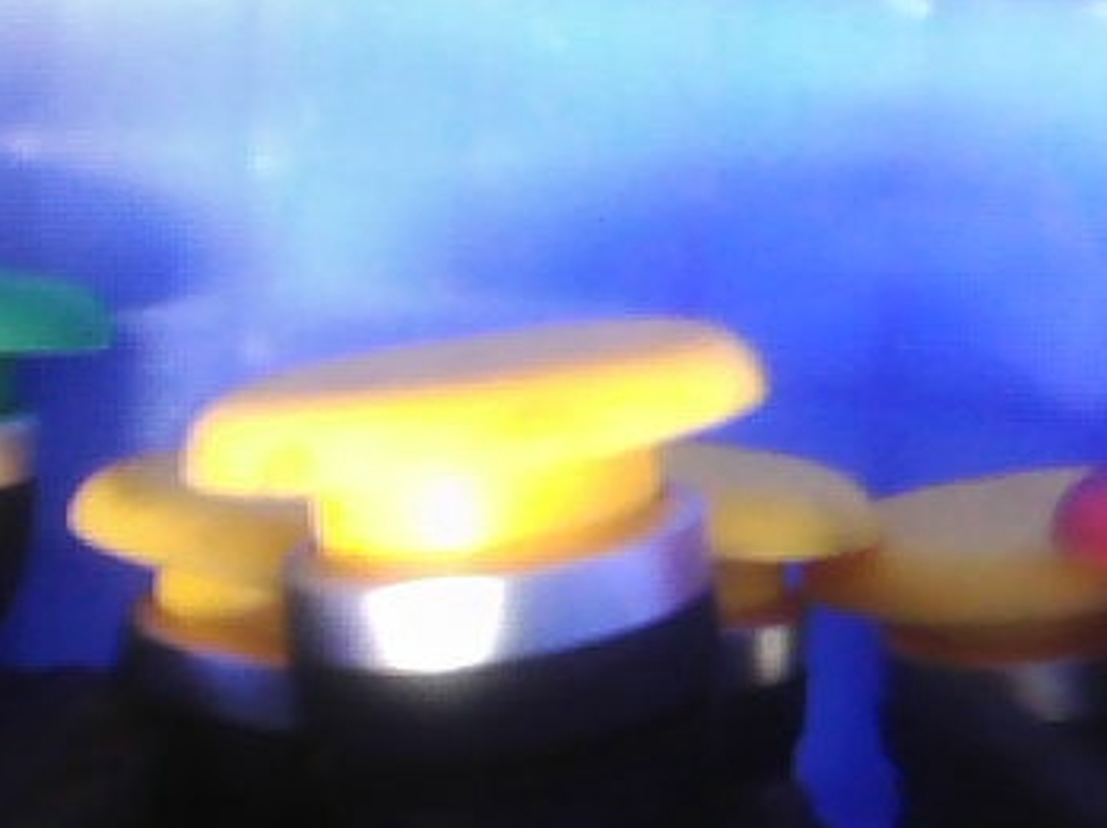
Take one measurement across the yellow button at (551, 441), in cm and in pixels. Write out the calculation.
True size: about 3.4 cm
Edge pixels: (207, 490), (737, 415)
Apparent size = sqrt((737 - 207)^2 + (490 - 415)^2) = 535 px
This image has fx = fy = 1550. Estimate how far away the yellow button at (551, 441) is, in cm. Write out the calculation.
Depth = focal length * true size / apparent size = 1550 * 3.4 / 535 = 9.9 cm
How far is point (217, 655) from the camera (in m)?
0.126
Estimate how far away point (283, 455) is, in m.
0.094
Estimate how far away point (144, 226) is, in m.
0.157
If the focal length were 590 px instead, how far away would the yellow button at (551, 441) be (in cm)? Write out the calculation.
Depth = focal length * true size / apparent size = 590 * 3.4 / 535 = 3.7 cm
